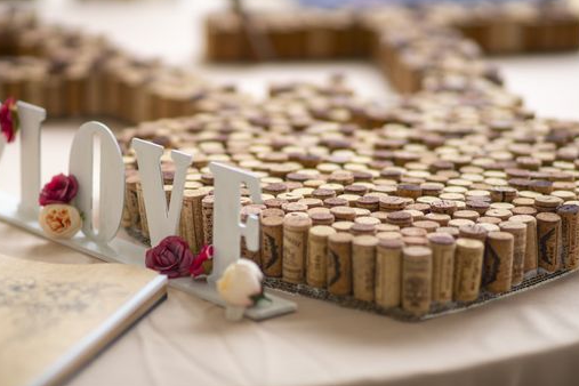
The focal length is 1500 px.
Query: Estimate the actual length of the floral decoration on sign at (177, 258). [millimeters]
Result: 46 millimeters
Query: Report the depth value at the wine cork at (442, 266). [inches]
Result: 40.1 inches
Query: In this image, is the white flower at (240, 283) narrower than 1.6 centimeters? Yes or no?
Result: no
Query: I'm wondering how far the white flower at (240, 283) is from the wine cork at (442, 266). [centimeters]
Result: 13.9 centimeters
